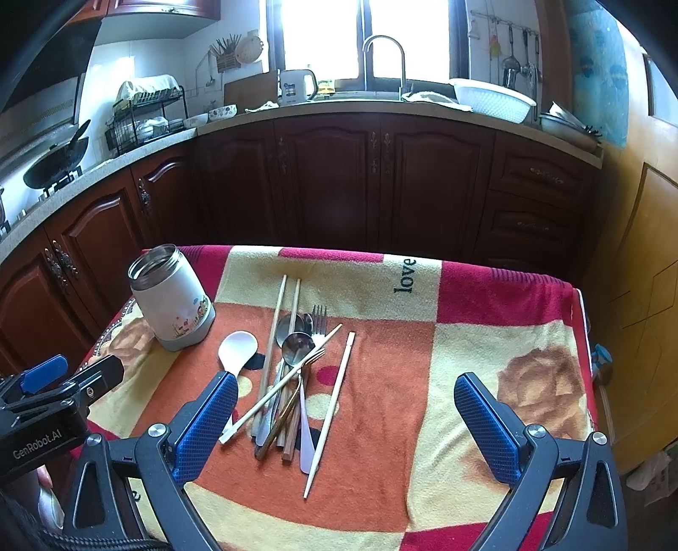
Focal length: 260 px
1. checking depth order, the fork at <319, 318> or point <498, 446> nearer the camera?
point <498, 446>
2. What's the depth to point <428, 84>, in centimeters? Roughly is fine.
100
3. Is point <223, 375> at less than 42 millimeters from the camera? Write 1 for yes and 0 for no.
0
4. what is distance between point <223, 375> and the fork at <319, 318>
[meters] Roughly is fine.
0.26
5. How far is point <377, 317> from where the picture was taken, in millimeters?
349
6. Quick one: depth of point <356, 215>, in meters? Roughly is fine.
1.03
